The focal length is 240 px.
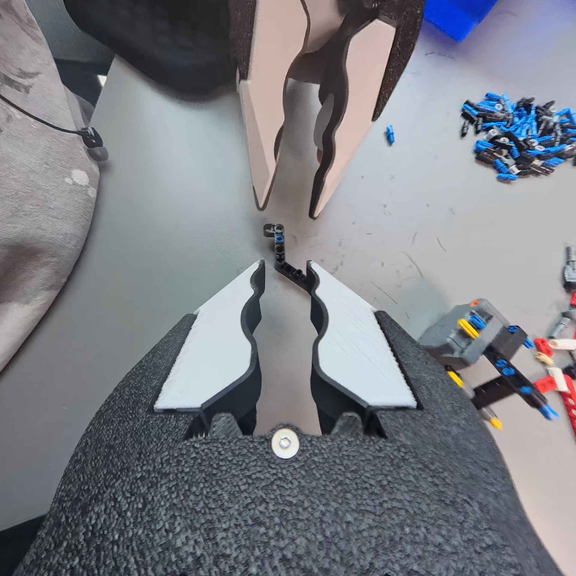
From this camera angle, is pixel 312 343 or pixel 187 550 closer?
pixel 187 550

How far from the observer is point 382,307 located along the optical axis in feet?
0.622

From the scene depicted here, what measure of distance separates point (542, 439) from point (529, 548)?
0.704ft

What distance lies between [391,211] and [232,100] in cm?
17.1

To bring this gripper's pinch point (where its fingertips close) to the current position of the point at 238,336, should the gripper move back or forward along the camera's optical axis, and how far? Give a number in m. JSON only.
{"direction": "back", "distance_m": 0.069}

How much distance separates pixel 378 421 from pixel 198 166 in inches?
8.39

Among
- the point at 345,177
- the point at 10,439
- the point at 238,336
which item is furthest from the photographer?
the point at 345,177

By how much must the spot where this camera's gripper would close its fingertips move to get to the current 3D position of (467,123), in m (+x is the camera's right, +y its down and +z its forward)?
(0.174, -0.146, 0.082)

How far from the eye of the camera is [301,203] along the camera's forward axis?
0.201 metres

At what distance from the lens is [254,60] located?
4.61 inches

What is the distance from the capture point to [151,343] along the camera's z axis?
0.539 ft

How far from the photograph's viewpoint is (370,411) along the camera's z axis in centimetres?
6.2

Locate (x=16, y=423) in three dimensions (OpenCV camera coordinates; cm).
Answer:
(-16.3, 8.1, 14.5)

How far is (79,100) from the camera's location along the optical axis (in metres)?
0.191

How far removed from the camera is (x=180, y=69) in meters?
0.196

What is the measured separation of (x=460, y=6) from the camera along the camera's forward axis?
0.761 ft

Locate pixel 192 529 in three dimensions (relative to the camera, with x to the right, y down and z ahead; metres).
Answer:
(-0.016, 0.041, 0.041)

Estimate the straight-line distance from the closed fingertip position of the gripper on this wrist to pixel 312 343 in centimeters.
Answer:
6.3

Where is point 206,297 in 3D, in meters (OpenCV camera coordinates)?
(-0.059, 0.007, 0.175)

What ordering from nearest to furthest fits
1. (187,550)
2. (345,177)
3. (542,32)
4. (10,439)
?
(187,550)
(10,439)
(345,177)
(542,32)

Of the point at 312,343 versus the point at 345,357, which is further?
the point at 312,343

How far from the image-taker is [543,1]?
0.298 m

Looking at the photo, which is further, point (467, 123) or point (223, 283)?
point (467, 123)

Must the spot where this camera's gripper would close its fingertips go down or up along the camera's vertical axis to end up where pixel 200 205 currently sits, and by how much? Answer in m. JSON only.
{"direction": "up", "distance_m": 0.050}

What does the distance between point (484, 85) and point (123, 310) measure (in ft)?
1.326

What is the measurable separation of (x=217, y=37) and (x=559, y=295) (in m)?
0.366
